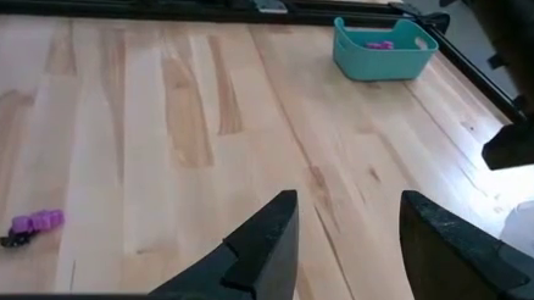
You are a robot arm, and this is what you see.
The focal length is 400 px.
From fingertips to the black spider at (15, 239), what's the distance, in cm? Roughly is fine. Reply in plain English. It measures 32 cm.
